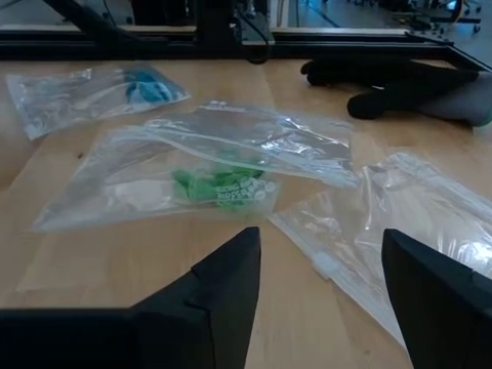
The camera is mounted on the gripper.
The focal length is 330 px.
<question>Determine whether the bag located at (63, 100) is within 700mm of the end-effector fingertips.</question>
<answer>Yes</answer>
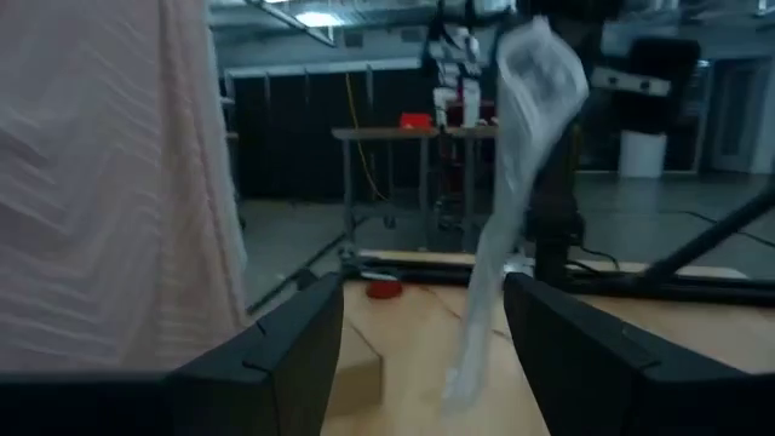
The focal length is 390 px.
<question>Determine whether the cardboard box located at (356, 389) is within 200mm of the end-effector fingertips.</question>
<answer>No</answer>
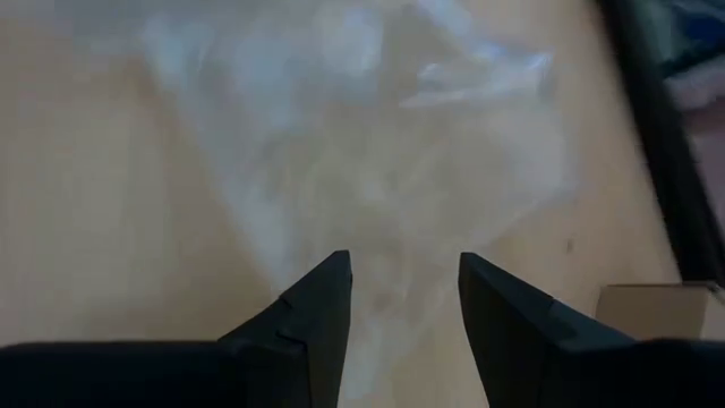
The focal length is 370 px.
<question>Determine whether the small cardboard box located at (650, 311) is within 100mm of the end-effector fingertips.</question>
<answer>No</answer>
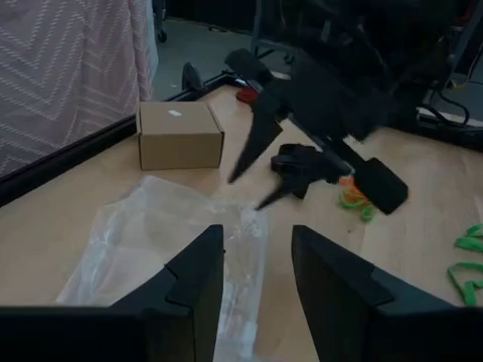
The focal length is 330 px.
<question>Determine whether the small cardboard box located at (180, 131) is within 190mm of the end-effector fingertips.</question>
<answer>No</answer>
